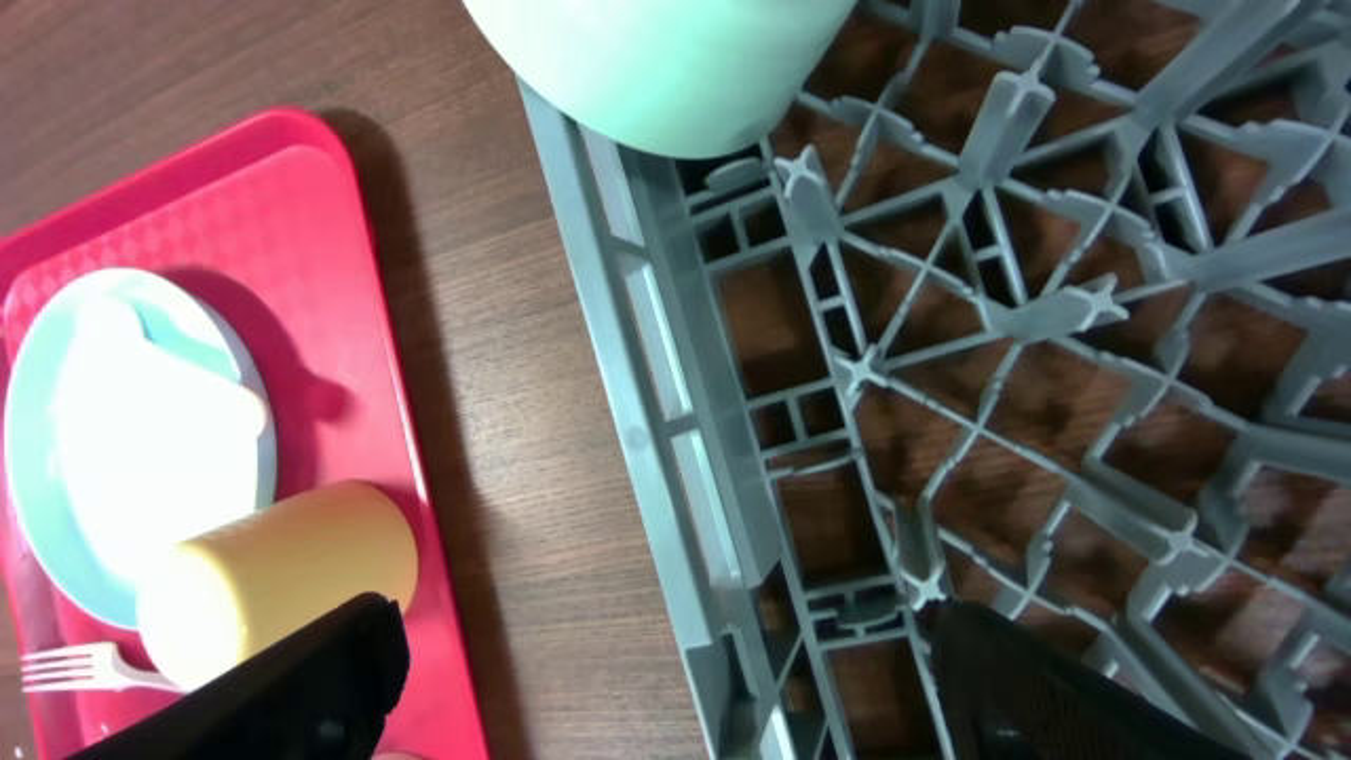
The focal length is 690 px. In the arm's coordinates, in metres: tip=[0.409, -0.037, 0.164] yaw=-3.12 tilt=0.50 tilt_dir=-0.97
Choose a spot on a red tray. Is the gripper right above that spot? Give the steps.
Red tray: pixel (237, 218)
Going straight down, the gripper lands at: (793, 470)
Gap right in the picture ≈ -0.280 m
Gap up in the picture ≈ 0.109 m
Picture right, in the arm's axes = (cos(yaw), sin(yaw)) = (cos(-3.12), sin(-3.12)) = (-1.000, -0.022)
Picture up, in the arm's axes = (-sin(yaw), cos(yaw)) = (0.022, -1.000)
Move = gap right × picture right + gap up × picture up = -0.280 × (-1.000, -0.022) + 0.109 × (0.022, -1.000) = (0.282, -0.103) m
Goal = tip + move = (0.409, -0.037) + (0.282, -0.103) = (0.691, -0.140) m
Length of the move = √(0.282² + (-0.103)²) = 0.300 m
Lined up (within 0.02 m)? 0.300 ≥ 0.02, so no
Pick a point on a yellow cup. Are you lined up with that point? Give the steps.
Yellow cup: pixel (250, 579)
Going straight down, the gripper lands at: (793, 470)
Gap right in the picture ≈ -0.188 m
Gap up in the picture ≈ -0.042 m
Picture right, in the arm's axes = (cos(yaw), sin(yaw)) = (cos(-3.12), sin(-3.12)) = (-1.000, -0.022)
Picture up, in the arm's axes = (-sin(yaw), cos(yaw)) = (0.022, -1.000)
Move = gap right × picture right + gap up × picture up = -0.188 × (-1.000, -0.022) + (-0.042) × (0.022, -1.000) = (0.187, 0.046) m
Goal = tip + move = (0.409, -0.037) + (0.187, 0.046) = (0.596, 0.009) m
Length of the move = √(0.187² + 0.046²) = 0.193 m
Lined up (within 0.02 m)? 0.193 ≥ 0.02, so no
